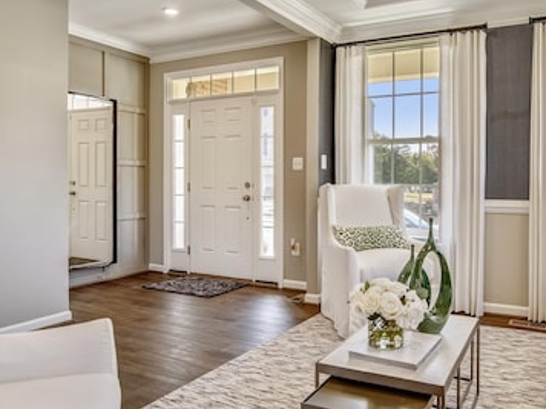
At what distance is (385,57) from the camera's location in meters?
4.48

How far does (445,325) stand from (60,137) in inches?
127

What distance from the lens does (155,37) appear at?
17.9 feet

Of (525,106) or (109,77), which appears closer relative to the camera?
(525,106)

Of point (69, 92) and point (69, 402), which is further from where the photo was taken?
point (69, 92)

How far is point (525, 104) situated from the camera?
147 inches

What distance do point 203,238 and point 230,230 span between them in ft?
1.33

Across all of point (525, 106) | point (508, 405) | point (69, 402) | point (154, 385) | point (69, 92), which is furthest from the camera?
point (69, 92)

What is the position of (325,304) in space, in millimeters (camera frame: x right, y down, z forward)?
(439, 807, 3905)

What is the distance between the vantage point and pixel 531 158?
364 cm

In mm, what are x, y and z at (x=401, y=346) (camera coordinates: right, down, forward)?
(489, 542, 1796)

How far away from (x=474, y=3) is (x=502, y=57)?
1.62ft

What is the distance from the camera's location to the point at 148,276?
19.1 feet

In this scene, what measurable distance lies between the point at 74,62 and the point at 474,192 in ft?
13.5

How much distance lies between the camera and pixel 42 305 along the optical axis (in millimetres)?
3884

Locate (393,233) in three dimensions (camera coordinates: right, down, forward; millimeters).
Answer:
(1012, 243, 3952)

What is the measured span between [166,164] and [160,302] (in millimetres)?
1935

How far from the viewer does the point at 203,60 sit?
18.4ft

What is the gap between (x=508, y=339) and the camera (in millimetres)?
3254

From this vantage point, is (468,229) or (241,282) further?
(241,282)

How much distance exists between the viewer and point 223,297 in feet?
15.4

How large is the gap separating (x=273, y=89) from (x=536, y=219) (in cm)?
287

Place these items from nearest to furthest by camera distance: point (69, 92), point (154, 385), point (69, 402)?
point (69, 402) → point (154, 385) → point (69, 92)
